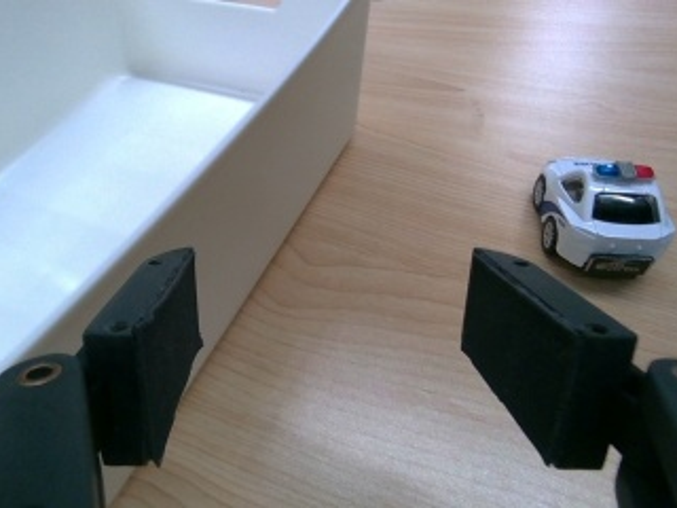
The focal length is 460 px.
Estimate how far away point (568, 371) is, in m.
0.068
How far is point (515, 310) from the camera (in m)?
0.081
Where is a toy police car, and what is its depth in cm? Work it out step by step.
Location: (608, 227)
Edges: (599, 274), (606, 162)
Size in the image = √((606 - 599)² + (274 - 162)²) = 112 px
Real size ≈ 4.5 cm
Depth = focal length · real size / size in the image = 460 · 4.5 / 112 = 18.5 cm
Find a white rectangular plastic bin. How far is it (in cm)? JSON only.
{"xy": [81, 134], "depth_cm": 29.0}
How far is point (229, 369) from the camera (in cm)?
18.4
